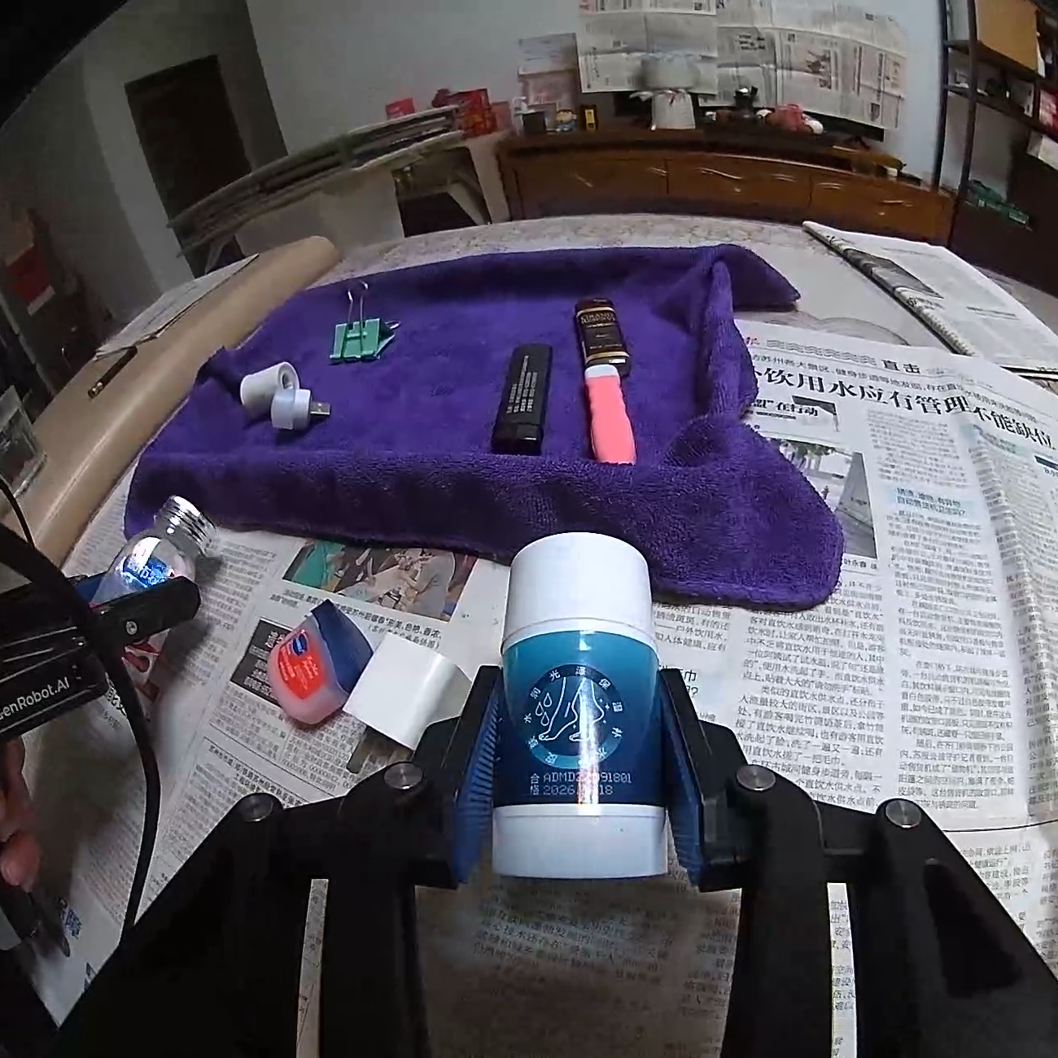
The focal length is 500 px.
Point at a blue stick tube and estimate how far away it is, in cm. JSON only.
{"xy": [576, 766], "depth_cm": 8.5}
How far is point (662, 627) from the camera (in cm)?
16.0
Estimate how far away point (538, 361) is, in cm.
23.6
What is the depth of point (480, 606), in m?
0.173
